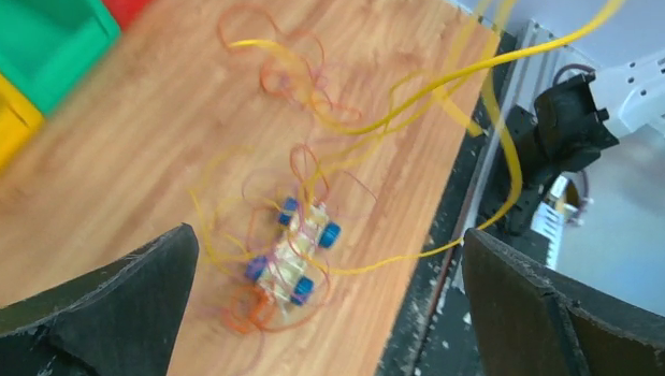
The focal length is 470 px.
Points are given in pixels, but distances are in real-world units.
The Euclidean distance from the spot at pixel (205, 6) to the spot at pixel (448, 367) measures 0.490 m.
The Euclidean distance from the spot at pixel (235, 147) to the spot at pixel (95, 135) measures 0.135 m.
The Euclidean distance from the spot at pixel (202, 109) to the spot at pixel (37, 173) measures 0.167 m.
Between the spot at pixel (205, 6) and the spot at pixel (95, 135), the one lying at greater depth is the spot at pixel (205, 6).
The z-distance from the camera to the spot at pixel (37, 173) is 0.412 m.
Looking through the camera, the spot at pixel (448, 367) is about 0.469 m away.
The spot at pixel (402, 297) appears at a camera distance of 0.488 m.
